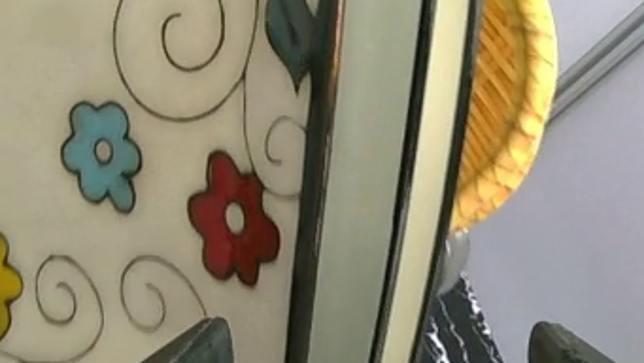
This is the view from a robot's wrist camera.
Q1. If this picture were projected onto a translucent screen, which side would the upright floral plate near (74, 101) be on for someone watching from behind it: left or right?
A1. right

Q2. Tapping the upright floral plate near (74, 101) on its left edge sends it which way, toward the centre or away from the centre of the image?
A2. toward the centre

